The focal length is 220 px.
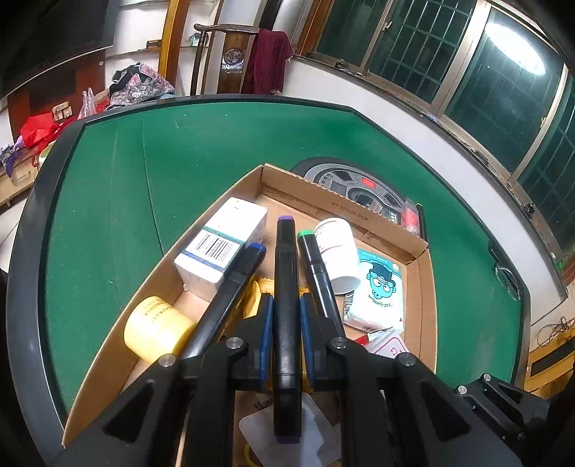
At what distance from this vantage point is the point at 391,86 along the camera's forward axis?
111.6cm

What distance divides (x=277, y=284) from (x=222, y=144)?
0.264 metres

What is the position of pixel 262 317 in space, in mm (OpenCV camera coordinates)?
(-11, 35, 97)

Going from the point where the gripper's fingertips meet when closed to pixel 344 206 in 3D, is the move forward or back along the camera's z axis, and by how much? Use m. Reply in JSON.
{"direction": "forward", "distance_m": 0.083}

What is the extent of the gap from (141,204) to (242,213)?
0.121m

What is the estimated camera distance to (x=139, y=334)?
8.9cm

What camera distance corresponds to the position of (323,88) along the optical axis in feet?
4.736

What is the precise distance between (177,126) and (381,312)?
0.400 metres

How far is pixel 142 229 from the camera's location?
17.5cm

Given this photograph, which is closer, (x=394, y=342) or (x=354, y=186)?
(x=394, y=342)

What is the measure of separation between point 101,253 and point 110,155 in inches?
7.10

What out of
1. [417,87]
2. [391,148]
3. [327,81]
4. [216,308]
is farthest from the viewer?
[327,81]

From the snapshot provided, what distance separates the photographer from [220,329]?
0.111 metres

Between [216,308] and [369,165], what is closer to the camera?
[216,308]

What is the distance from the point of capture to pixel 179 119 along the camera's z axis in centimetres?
33.0

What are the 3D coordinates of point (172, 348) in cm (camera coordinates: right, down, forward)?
(-5.8, 5.5, 9.1)

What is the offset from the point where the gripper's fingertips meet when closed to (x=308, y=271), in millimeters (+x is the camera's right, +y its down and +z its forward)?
(16, -14, 23)

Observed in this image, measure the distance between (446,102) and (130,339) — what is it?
1.597m

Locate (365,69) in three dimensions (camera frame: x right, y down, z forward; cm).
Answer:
(58.1, -127.0, 118.5)

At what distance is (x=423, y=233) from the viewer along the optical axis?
10.79 inches

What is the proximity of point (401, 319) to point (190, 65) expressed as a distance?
2.207 meters

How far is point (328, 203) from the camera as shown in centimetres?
21.7

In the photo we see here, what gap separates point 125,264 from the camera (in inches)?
5.88

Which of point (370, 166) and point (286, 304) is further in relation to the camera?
point (370, 166)

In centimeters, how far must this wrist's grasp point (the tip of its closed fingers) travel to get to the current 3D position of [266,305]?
2.5

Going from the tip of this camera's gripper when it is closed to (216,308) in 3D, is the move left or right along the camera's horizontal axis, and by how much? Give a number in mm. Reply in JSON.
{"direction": "left", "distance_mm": 40}

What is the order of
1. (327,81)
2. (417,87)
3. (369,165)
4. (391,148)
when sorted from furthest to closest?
(327,81) > (417,87) > (391,148) > (369,165)
